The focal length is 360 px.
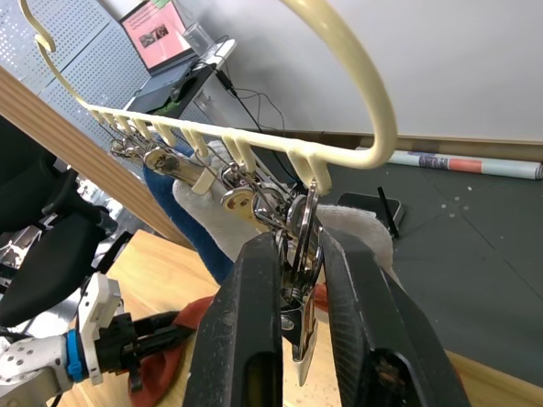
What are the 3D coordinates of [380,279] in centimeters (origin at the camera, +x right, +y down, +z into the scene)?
(2.2, 1.5, 7.2)

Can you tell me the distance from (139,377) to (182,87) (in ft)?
3.051

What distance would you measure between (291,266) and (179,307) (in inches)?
16.90

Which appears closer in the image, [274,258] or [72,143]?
[274,258]

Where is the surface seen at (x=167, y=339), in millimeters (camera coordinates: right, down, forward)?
(-121, 159, 413)

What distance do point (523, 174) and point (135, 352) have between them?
1.154 metres

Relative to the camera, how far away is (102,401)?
0.478m

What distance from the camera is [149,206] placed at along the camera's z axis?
0.552 metres

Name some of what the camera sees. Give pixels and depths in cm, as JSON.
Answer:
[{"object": "clip", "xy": [302, 260], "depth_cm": 10.4}, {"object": "laptop", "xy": [160, 30], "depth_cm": 128.3}]

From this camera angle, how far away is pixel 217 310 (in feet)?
0.227

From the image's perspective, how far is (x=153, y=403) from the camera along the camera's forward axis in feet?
1.333

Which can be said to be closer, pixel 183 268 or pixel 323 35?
pixel 323 35

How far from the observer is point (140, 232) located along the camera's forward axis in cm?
69.0

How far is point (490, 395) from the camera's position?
0.253 meters

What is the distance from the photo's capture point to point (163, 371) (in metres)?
0.418

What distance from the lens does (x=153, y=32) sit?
4.280 feet

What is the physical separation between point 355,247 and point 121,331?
0.376 metres
